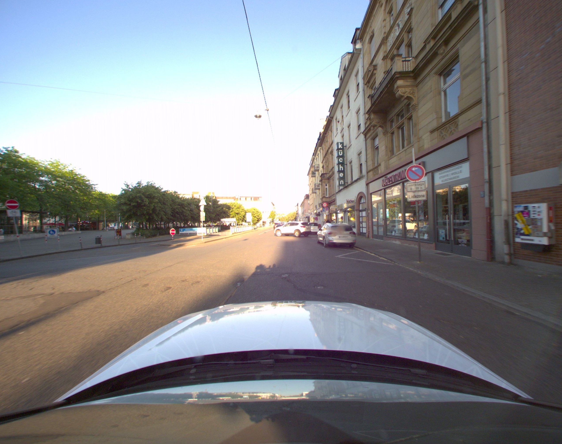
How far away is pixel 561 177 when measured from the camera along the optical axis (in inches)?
189

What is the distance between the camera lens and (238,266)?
7316 millimetres

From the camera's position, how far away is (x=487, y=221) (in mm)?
6753

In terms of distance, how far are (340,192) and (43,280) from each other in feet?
83.5

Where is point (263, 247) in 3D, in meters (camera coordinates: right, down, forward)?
(-1.03, 1.53, 12.83)

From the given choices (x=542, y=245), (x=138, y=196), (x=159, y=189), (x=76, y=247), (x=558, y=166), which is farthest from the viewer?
(x=159, y=189)

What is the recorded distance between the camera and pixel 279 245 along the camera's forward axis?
14.3 meters

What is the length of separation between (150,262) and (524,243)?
40.9 feet

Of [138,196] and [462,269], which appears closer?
[462,269]

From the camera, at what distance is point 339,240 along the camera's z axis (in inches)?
467

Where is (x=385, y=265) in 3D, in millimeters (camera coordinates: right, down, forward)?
(3612, 1465, 7276)

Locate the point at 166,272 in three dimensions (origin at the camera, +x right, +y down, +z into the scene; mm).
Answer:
(-3656, 1588, 6900)

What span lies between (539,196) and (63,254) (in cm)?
2365

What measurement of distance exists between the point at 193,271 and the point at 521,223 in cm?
953

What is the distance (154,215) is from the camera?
2767 cm

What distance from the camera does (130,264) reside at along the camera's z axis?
28.5 ft

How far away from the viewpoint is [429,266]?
21.9 ft

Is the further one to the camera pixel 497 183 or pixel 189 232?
pixel 189 232

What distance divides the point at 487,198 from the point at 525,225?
58.6 inches

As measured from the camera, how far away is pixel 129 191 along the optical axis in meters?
26.8

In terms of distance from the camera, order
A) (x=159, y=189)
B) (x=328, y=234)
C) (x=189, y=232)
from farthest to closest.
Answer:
(x=189, y=232) → (x=159, y=189) → (x=328, y=234)

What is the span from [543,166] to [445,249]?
4.40 meters

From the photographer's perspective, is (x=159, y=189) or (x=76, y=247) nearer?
(x=76, y=247)
